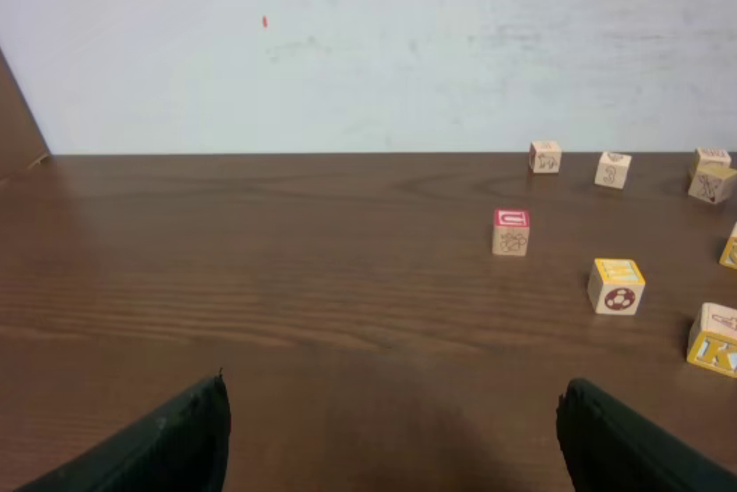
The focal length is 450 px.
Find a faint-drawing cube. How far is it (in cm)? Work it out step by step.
Position in the image: (723, 326)
Opposite edges: (713, 369), (732, 309)
Size in pixels = sqrt((732 - 713)^2 + (369 - 309)^2) = 63 px
Real size ≈ 4.1 cm
Depth = focal length * real size / size in pixels = 450 * 4.1 / 63 = 29.3 cm
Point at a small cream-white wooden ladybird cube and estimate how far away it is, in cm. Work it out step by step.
Position in the image: (616, 287)
Opposite edges: (616, 259), (616, 314)
Size in pixels = 314 - 259 = 55 px
Real size ≈ 4.1 cm
Depth = focal length * real size / size in pixels = 450 * 4.1 / 55 = 33.5 cm
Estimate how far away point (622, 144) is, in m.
0.58
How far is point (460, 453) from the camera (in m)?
0.25
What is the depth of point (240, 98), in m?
0.59
